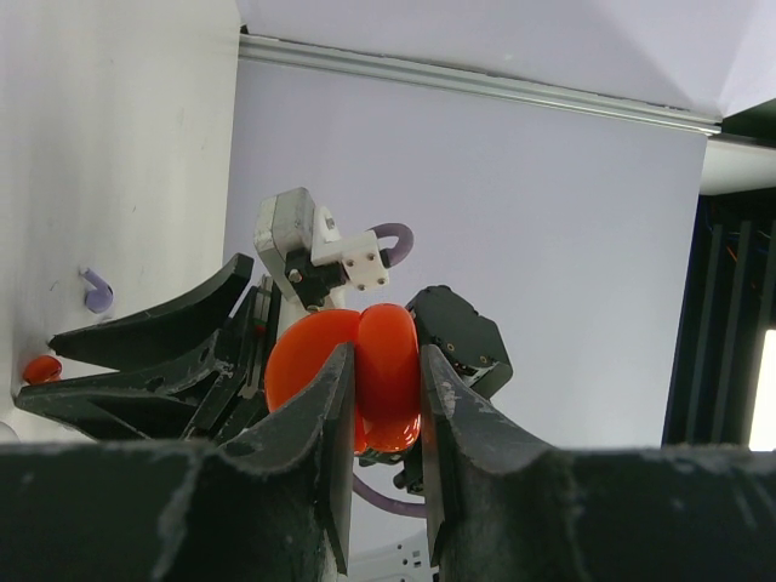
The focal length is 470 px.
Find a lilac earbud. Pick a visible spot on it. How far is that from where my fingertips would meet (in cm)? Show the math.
Where the fingertips would meet: at (388, 351), depth ≈ 14.9 cm
Lilac earbud: at (98, 302), depth ≈ 30.3 cm
Ahead = object depth − fingertip depth = 30.3 − 14.9 = 15.4 cm
Right of the fingertips ≈ -18.9 cm
Down from the fingertips ≈ -1.1 cm
Distance = √(ahead² + right² + down²) = √(15.4² + (-18.9)² + (-1.1)²) = 24.4 cm
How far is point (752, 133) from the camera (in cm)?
141.8
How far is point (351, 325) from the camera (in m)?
0.156
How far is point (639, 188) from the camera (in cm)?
95.3
